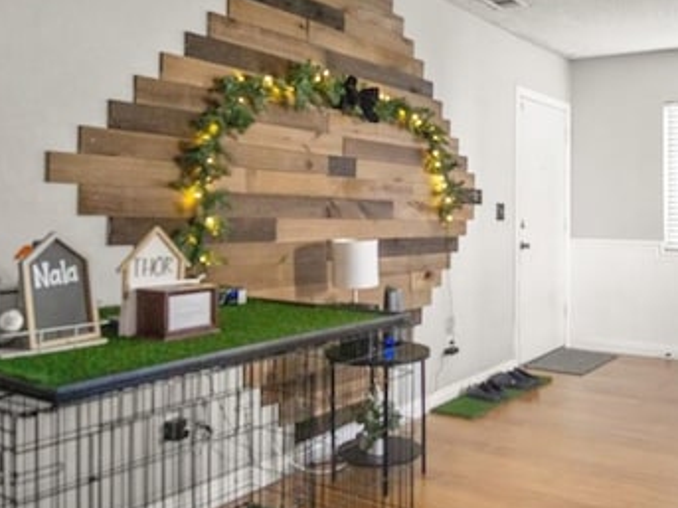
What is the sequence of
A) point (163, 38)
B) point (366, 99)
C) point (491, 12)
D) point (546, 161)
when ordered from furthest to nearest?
point (546, 161) > point (491, 12) > point (366, 99) > point (163, 38)

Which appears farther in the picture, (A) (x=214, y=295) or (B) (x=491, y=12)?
(B) (x=491, y=12)

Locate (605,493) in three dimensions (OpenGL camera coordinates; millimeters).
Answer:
(1164, -1044, -3098)

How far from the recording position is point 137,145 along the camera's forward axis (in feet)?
9.19

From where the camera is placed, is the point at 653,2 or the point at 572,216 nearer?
the point at 653,2

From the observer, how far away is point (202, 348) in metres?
1.91

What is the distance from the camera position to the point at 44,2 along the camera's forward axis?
2.51m

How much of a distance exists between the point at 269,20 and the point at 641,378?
11.8 feet

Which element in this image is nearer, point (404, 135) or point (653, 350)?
point (404, 135)

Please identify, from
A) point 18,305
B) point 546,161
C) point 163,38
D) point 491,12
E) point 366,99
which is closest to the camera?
point 18,305

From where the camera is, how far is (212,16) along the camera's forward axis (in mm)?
3037

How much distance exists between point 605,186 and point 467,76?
2006 millimetres

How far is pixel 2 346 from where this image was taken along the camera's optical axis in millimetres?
1909

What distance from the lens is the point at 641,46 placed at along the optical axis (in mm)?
5417

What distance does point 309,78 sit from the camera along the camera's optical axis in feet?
11.0

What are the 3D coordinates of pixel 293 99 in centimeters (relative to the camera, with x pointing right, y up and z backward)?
(-20, 71, -334)

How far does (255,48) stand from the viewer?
322cm

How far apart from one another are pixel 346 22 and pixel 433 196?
3.96 ft

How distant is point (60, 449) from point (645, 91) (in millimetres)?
5023

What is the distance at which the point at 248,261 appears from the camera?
3234 mm

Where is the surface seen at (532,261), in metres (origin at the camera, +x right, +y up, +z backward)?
(1.53, -0.06, -5.57)

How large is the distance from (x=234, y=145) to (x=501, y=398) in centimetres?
246

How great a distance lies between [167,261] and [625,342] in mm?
4705
